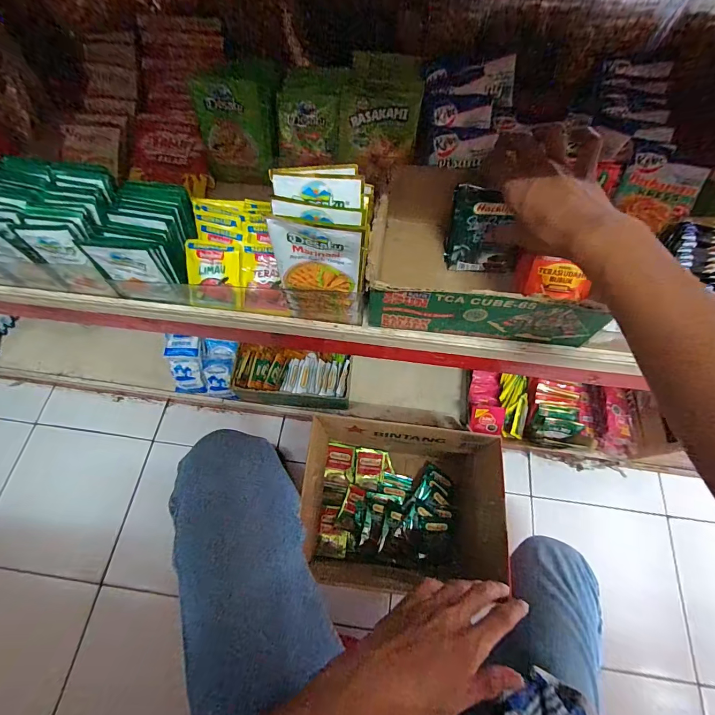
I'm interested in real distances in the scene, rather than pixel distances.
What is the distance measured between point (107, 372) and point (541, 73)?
3.981 feet

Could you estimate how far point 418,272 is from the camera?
0.463 m

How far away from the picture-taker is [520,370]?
1.584ft

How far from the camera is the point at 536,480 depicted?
829mm

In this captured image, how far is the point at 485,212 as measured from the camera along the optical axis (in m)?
0.405

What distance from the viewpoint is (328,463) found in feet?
2.608

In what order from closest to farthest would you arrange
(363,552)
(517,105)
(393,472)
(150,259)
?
(150,259), (517,105), (363,552), (393,472)

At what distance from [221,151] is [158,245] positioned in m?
0.196

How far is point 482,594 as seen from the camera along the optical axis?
1.107 feet

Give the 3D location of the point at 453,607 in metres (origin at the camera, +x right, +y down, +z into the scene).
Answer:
(0.085, 0.222, 0.317)

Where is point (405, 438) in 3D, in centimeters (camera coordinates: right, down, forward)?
(8.8, 14.7, 65.0)

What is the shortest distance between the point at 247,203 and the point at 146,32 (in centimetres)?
35.3

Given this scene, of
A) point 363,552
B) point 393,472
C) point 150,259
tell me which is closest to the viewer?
point 150,259

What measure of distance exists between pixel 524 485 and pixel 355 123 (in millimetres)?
812

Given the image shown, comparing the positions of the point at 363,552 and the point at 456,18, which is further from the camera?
the point at 363,552

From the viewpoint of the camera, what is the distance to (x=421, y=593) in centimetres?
35.3

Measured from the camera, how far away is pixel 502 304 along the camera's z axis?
1.181ft

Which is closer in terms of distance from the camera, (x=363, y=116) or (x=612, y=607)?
(x=363, y=116)

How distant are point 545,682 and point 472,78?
2.453 ft

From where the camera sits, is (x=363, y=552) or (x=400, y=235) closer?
(x=400, y=235)

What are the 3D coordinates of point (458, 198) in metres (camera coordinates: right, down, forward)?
(0.121, -0.190, 0.428)

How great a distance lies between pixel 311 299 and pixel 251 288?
0.089m

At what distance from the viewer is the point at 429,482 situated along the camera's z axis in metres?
0.796
